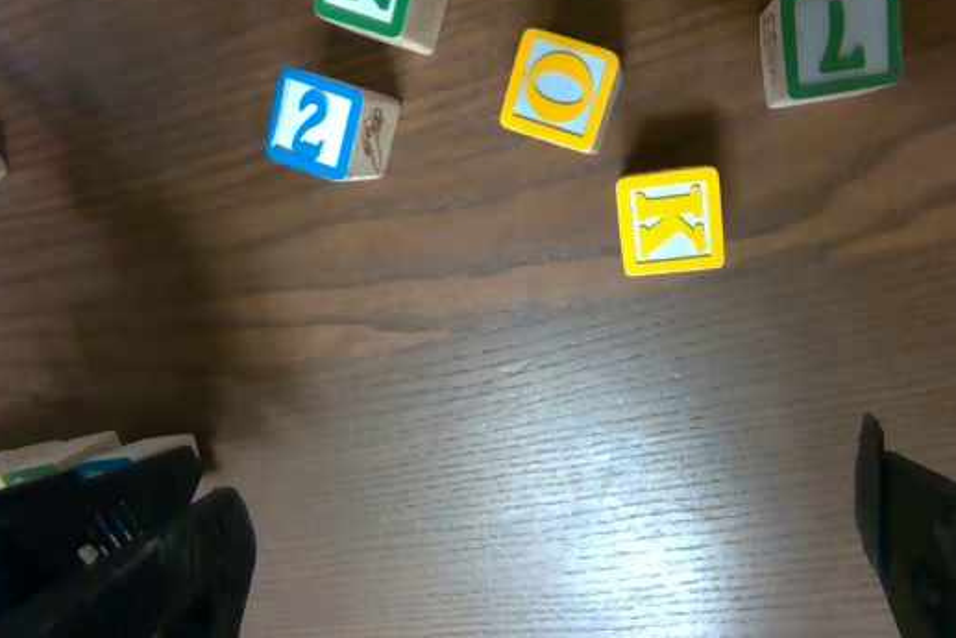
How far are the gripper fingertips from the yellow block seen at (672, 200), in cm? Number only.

11.4

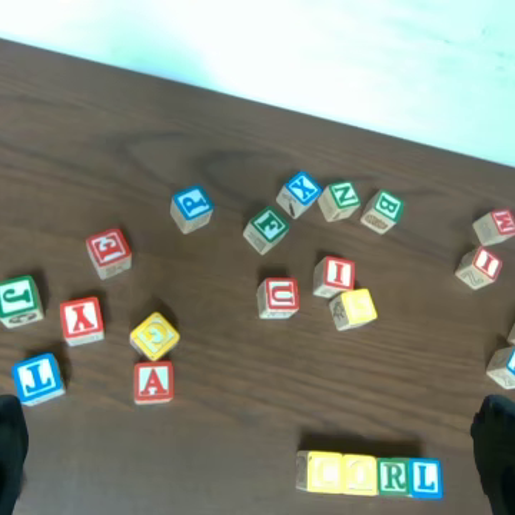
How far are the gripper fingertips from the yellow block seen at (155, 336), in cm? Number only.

29.9

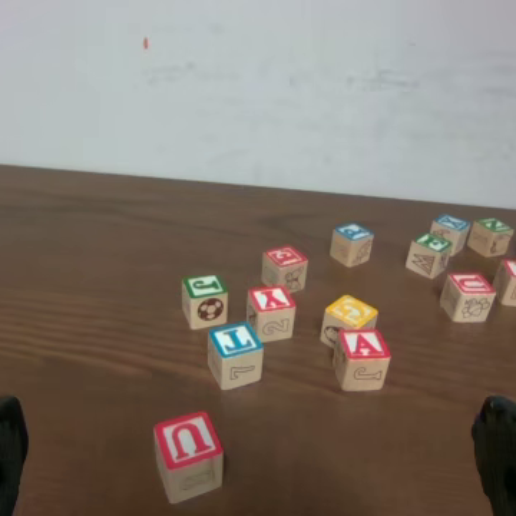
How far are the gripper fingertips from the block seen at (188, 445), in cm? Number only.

16.6

